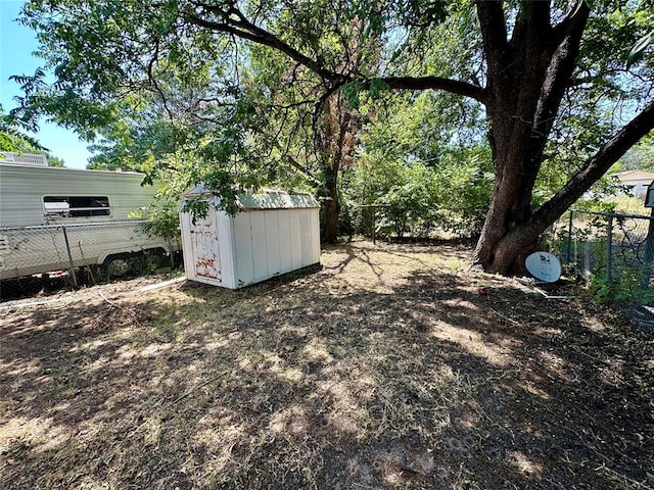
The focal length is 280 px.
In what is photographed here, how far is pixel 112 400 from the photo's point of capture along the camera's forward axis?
221 centimetres

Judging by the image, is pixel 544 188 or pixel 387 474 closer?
pixel 387 474

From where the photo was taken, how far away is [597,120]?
573 cm

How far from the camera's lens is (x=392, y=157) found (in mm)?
10141

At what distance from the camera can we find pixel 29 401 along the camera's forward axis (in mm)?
2246

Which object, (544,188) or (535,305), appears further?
(544,188)

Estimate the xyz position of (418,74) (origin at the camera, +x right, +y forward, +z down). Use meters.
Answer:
(2.06, 6.33, -3.85)

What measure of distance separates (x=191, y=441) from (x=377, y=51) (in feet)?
22.1

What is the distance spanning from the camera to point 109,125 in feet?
17.4

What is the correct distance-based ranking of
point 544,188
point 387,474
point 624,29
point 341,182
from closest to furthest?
1. point 387,474
2. point 624,29
3. point 544,188
4. point 341,182

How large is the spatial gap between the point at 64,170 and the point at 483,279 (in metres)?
8.73

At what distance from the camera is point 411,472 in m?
1.56

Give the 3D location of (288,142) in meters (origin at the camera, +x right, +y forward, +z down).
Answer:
(-0.70, 5.14, -1.88)

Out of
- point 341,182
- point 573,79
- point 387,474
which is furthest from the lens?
point 341,182

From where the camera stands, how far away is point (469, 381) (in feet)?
7.54

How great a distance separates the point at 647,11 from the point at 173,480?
762 cm

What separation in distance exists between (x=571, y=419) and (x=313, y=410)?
1.75 meters

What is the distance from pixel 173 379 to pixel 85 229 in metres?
5.39

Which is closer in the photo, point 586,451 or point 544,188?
point 586,451

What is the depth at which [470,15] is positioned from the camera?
5.39 meters

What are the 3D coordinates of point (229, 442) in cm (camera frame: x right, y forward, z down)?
(-62, 178, 125)

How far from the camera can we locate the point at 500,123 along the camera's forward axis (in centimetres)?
488

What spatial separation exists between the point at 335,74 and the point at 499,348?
429 centimetres
